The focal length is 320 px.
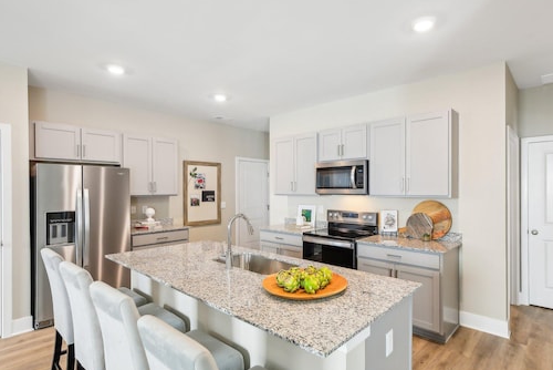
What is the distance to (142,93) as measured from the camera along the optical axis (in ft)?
13.6

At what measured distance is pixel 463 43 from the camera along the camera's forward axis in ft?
8.51

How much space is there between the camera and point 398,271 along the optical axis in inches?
118

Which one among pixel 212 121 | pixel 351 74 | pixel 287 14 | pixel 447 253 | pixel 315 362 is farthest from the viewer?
pixel 212 121

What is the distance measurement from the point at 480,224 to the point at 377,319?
2.34m

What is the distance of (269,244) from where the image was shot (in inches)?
174

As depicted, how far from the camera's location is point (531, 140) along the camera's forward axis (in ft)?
11.7

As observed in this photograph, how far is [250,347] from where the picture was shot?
5.32 feet

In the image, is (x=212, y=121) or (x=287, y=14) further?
(x=212, y=121)

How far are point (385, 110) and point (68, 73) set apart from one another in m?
3.53

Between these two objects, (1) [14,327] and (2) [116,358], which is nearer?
(2) [116,358]

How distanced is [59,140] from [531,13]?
184 inches

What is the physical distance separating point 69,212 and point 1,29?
1787mm

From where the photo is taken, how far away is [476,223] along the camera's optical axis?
3061 millimetres

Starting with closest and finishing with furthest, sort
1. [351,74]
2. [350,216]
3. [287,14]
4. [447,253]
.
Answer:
[287,14] → [447,253] → [351,74] → [350,216]

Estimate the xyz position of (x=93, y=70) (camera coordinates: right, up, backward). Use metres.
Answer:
(-1.85, 1.16, -3.40)

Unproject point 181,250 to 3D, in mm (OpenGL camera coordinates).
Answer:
(-786, -558, -2691)

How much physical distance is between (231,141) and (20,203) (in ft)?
11.0

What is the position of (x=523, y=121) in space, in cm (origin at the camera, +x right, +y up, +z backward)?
(300, 77, -366)

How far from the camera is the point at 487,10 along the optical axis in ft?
6.93

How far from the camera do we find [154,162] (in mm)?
4664

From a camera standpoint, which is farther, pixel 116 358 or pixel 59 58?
pixel 59 58

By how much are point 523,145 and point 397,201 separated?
1.66 metres
